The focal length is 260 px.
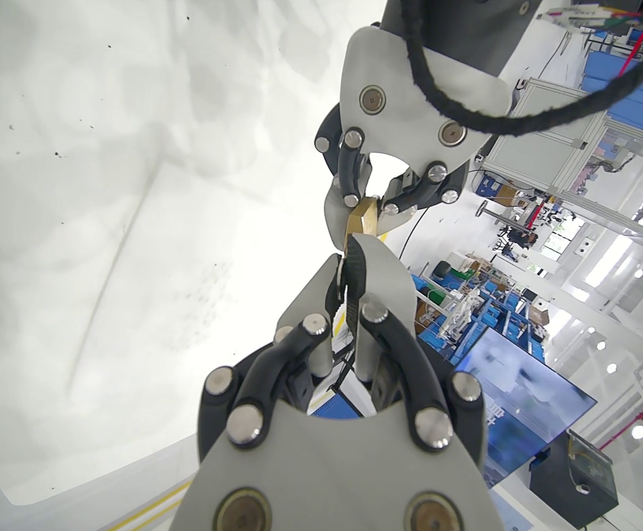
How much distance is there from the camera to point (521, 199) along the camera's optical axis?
11.043 ft

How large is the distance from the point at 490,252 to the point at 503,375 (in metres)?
5.384

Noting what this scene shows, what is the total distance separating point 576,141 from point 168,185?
3.388m

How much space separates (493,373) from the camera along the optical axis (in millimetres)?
1918

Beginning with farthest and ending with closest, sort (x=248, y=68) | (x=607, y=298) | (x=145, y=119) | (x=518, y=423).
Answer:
(x=607, y=298) → (x=518, y=423) → (x=248, y=68) → (x=145, y=119)

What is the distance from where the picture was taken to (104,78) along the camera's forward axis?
0.164m

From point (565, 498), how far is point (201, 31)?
4.872 meters

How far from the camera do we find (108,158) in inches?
7.64

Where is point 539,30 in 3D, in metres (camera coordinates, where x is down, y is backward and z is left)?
(-2.311, -2.059, -2.145)

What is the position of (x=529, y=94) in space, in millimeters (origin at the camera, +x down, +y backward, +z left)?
(-1779, -2333, -2175)

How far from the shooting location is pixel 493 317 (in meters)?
4.558

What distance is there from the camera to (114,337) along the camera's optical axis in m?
0.284

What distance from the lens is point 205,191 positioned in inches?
10.20

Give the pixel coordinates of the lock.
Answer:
[362,219]

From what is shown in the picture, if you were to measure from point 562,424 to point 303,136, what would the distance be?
2.566 meters

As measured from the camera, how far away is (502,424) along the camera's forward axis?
189.7 cm

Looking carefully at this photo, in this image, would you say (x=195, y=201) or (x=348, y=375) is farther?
(x=348, y=375)

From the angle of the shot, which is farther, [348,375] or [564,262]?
[564,262]
